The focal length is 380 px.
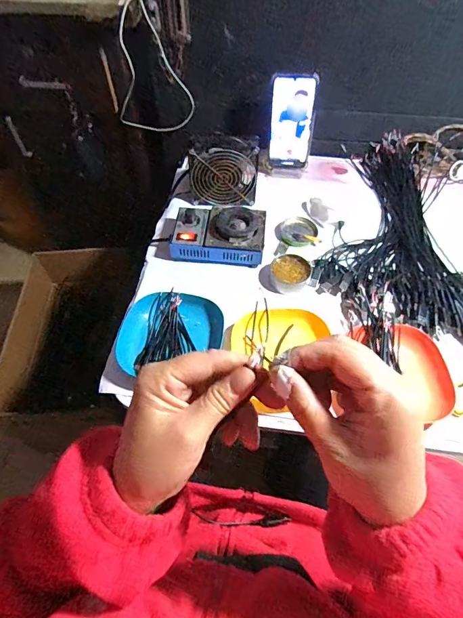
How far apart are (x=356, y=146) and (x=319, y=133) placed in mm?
79

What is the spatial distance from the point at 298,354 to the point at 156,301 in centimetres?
35.6

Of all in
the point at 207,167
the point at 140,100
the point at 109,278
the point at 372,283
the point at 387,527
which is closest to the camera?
the point at 387,527

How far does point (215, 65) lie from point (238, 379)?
0.669 m

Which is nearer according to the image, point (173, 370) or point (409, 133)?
point (173, 370)

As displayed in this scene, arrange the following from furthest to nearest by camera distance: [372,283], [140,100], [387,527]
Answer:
[140,100] → [372,283] → [387,527]

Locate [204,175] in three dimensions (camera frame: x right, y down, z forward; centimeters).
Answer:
(-4.7, -23.3, 66.2)

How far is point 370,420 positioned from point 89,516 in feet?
0.592

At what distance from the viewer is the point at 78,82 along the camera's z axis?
2.408 feet

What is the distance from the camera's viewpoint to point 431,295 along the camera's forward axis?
552mm

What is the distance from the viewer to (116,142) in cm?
85.3

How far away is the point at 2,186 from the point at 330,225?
1.125 m

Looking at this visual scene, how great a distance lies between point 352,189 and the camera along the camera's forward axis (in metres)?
0.744

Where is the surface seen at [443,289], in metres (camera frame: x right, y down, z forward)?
(0.314, -0.029, 0.562)

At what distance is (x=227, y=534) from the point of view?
43.0cm

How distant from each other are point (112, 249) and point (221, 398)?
896mm

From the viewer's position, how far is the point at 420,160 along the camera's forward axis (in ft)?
2.414

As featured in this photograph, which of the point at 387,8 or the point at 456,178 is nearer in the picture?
the point at 387,8

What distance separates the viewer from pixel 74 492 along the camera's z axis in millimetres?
244

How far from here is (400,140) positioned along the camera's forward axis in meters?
0.741

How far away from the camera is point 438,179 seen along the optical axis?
2.418 ft

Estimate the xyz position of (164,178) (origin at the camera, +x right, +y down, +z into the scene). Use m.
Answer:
(-0.158, -0.309, 0.900)

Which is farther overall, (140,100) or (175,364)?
(140,100)
